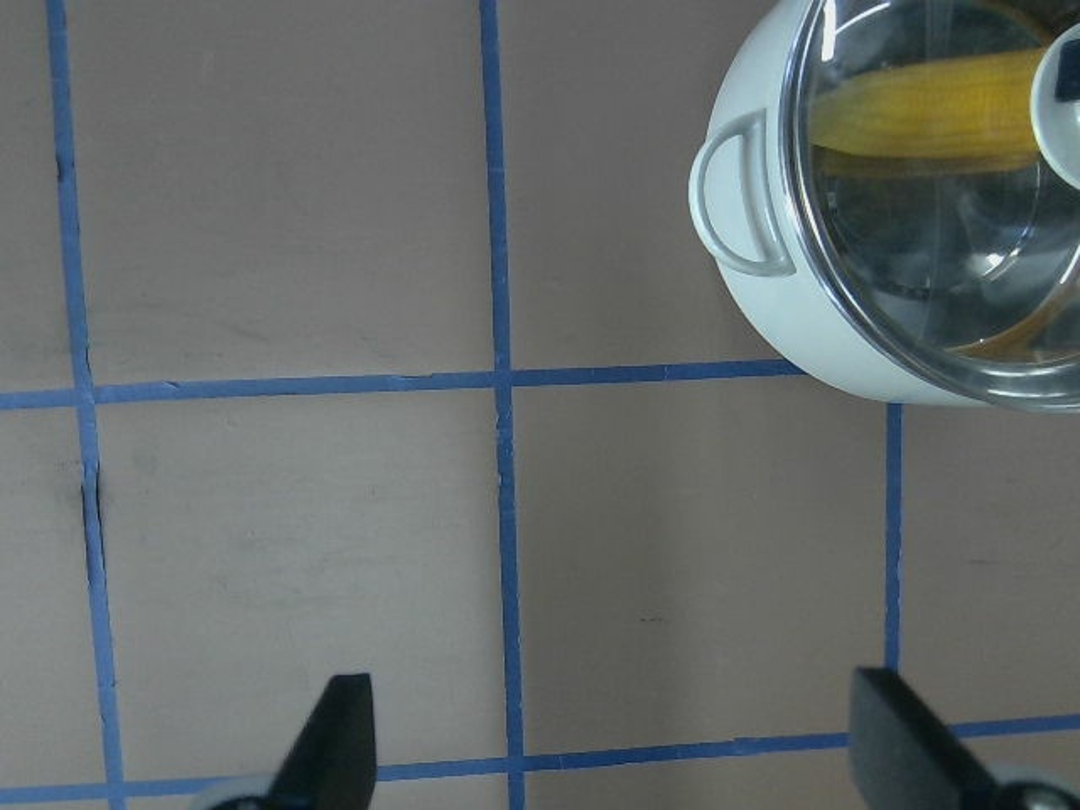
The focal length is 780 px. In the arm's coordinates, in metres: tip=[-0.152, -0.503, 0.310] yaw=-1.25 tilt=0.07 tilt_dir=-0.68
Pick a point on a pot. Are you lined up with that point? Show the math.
Pot: pixel (793, 323)
Spot straight below the gripper: (534, 469)
Error right in the image ≈ 0.120 m
Error up in the image ≈ 0.082 m
Image right, in the arm's axes = (cos(yaw), sin(yaw)) = (cos(-1.25), sin(-1.25)) = (0.315, -0.949)
Image up, in the arm's axes = (-sin(yaw), cos(yaw)) = (0.949, 0.315)
Move = error right * image right + error up * image up = 0.120 * (0.315, -0.949) + 0.082 * (0.949, 0.315) = (0.116, -0.088) m
Target = tip + move = (-0.152, -0.503) + (0.116, -0.088) = (-0.036, -0.591) m
Distance to move = sqrt(0.116^2 + (-0.088)^2) = 0.146 m
Lined up (within 0.02 m)? 0.146 >= 0.02, so no
